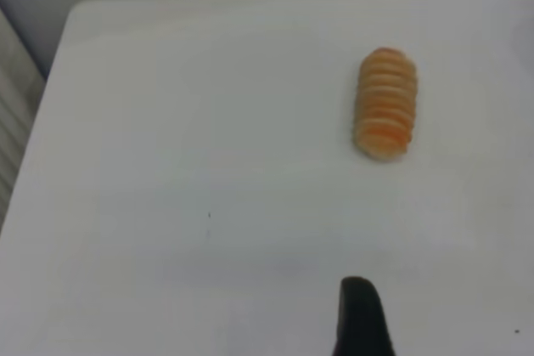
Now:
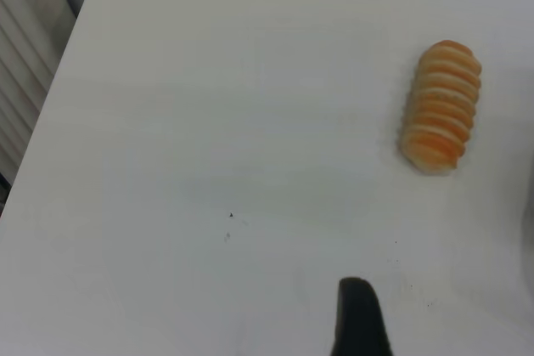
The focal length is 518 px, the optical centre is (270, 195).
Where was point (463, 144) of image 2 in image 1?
[410, 131]
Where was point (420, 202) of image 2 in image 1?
[381, 187]
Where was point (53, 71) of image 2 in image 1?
[30, 132]
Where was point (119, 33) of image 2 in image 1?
[89, 83]
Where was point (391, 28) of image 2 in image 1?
[332, 46]
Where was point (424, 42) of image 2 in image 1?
[363, 54]
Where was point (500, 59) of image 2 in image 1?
[431, 58]
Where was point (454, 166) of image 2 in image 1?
[405, 151]
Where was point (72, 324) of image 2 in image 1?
[74, 342]
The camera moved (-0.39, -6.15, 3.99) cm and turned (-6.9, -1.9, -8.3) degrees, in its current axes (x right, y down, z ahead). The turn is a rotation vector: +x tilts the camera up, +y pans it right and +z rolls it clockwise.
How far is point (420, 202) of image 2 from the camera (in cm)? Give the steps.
Match in image 1: (381, 187)
Lens distortion: small
Corrected for the turn = (381, 187) rotated by (6.9, 1.9, 8.3) degrees = (404, 142)
Parallax in y = 142 - 202 = -60 px
Pixels from centre = 142 - 195 = -53 px
Depth = (focal length * move down - pixels from centre * move ahead) / parallax = (518 * (-6.15) - (-53) * 3.99) / (-60) = (-3185.7 - (-211.47)) / (-60) = -2974.23 / (-60) = 49.6 cm
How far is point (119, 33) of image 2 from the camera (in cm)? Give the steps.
Match in image 1: (89, 83)
Lens distortion: small
Corrected for the turn = (89, 83) rotated by (6.9, 1.9, 8.3) degrees = (125, -7)
Parallax in y = -7 - 33 = -40 px
Pixels from centre = -7 - 195 = -202 px
Depth = (focal length * move down - pixels from centre * move ahead) / parallax = (518 * (-6.15) - (-202) * 3.99) / (-40) = (-3185.7 - (-805.98)) / (-40) = -2379.72 / (-40) = 59.5 cm
